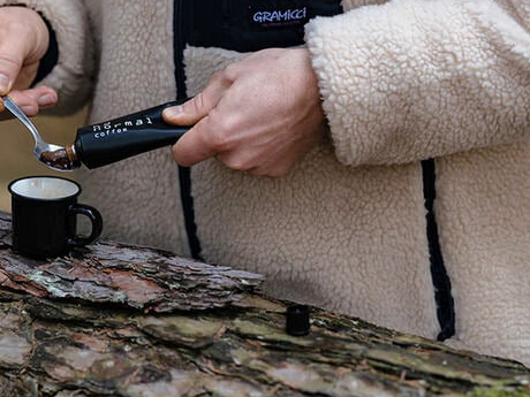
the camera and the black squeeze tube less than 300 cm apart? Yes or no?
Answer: yes
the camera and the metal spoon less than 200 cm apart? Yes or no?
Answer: yes
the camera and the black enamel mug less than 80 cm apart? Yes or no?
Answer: no
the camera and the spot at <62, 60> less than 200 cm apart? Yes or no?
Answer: yes
